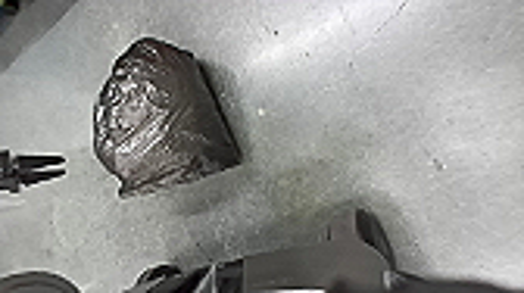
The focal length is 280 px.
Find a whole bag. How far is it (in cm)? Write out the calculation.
Pixel: (160, 116)
Endpoints: (121, 55), (182, 182)
Span in the image = √((182 − 121)² + (182 − 55)²) = 141 px
Real span ≈ 28.6 cm
Distance = focal length × real span / span in the image = 280 × 28.6 / 141 = 56.8 cm
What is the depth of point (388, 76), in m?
0.521
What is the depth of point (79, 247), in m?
1.091
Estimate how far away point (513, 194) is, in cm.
45.0
